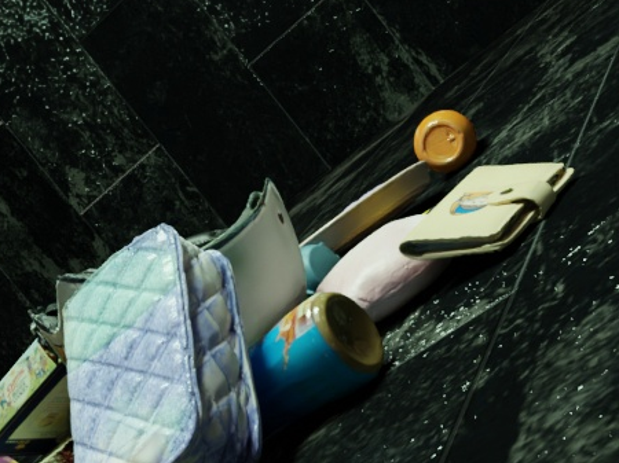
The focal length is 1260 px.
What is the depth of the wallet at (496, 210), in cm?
87.0
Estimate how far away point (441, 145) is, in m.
1.384
